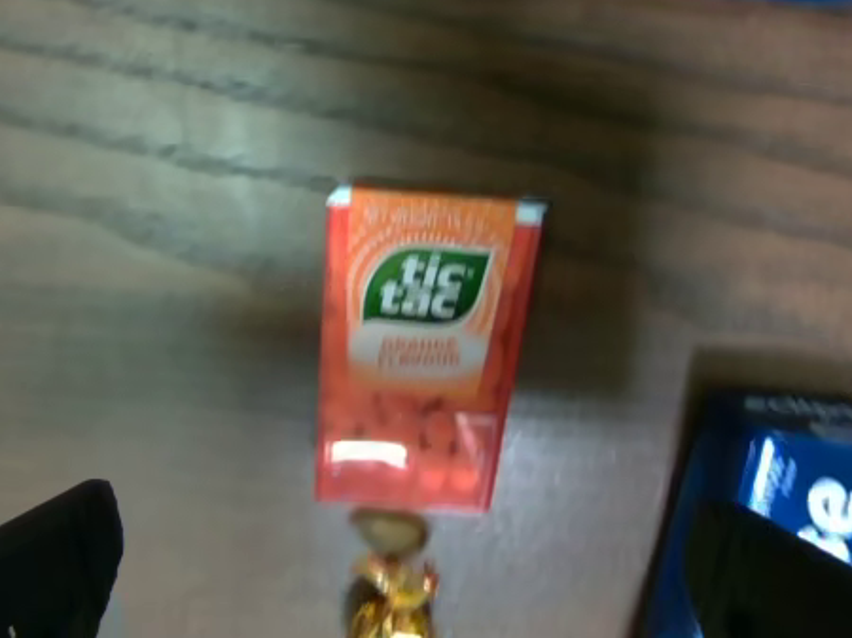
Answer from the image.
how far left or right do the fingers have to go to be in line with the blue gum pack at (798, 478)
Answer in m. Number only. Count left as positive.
-0.076
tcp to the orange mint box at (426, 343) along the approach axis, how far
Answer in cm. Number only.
3.1
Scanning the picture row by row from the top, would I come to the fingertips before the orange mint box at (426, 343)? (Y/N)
N
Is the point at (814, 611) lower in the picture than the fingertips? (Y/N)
Y
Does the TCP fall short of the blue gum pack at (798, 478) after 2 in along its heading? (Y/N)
N
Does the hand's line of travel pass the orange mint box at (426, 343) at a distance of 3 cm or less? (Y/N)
Y
